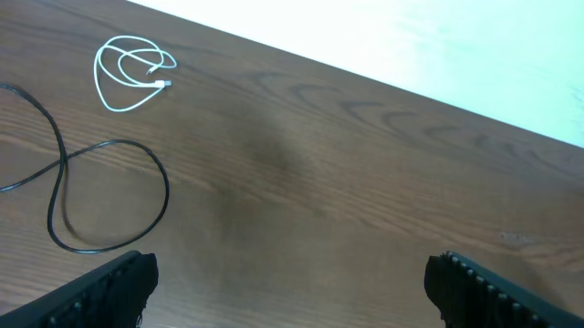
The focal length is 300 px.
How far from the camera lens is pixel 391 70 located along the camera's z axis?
0.655m

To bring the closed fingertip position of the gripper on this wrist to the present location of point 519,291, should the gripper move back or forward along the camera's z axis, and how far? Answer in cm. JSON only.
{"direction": "back", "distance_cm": 2.6}

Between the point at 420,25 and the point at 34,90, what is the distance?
0.668m

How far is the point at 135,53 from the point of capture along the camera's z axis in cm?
53.8

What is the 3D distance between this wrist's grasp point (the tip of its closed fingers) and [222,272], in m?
0.356

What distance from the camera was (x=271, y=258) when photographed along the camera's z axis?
1.453ft

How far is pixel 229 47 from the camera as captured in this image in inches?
23.85

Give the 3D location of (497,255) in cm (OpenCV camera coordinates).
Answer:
(38.7, 17.4, 55.8)

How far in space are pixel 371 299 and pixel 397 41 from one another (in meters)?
0.483

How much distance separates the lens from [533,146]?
738 mm

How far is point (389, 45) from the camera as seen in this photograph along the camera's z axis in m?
0.600

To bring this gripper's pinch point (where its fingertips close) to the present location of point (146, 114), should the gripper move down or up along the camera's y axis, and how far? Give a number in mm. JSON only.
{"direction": "up", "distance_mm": 117}

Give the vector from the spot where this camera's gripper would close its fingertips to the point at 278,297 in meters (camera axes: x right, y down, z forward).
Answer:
(-0.021, 0.156, 0.326)

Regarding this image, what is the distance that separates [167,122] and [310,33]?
33.2 cm

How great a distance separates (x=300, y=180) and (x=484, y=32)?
444 millimetres

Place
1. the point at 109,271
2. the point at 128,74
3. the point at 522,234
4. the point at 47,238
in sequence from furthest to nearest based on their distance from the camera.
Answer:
the point at 522,234 → the point at 128,74 → the point at 47,238 → the point at 109,271

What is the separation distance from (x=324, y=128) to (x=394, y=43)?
225 millimetres

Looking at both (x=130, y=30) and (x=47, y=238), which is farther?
(x=130, y=30)

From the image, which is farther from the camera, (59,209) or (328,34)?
(328,34)

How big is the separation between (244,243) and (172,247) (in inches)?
3.95

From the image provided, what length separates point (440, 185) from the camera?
0.596m

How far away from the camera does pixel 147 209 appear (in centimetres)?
42.6

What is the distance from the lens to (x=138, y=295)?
0.299ft

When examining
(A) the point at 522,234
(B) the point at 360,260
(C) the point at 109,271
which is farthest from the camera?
(A) the point at 522,234

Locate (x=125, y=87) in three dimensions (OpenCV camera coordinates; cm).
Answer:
(-28.8, -13.1, 50.2)

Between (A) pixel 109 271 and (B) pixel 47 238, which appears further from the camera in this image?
(B) pixel 47 238

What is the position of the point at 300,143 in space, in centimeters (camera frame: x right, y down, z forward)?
(1.1, -3.8, 54.9)
